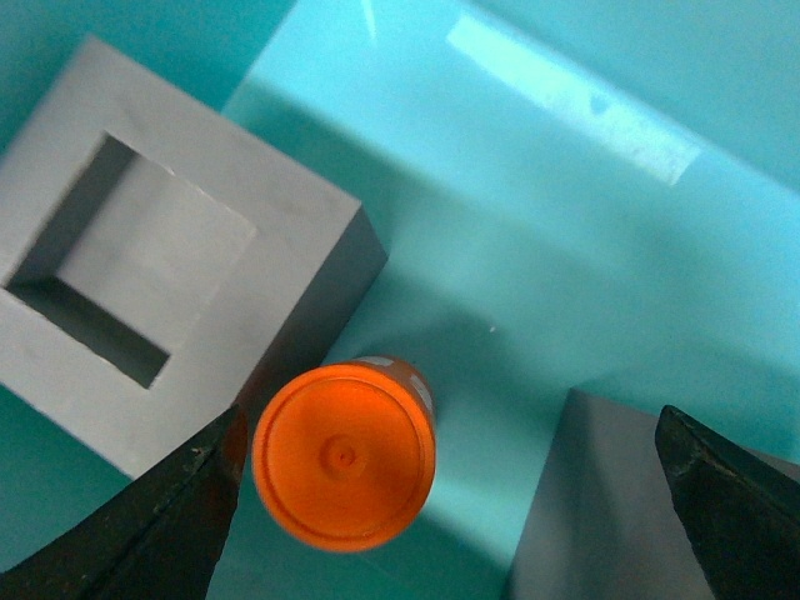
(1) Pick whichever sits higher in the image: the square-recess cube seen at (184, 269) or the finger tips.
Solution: In the image, the square-recess cube seen at (184, 269) appears higher than the finger tips.
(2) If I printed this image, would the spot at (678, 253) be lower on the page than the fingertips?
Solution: No.
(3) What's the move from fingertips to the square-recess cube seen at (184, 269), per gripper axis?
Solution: 0.067 metres left, 0.010 metres up and 0.047 metres forward from the fingertips.
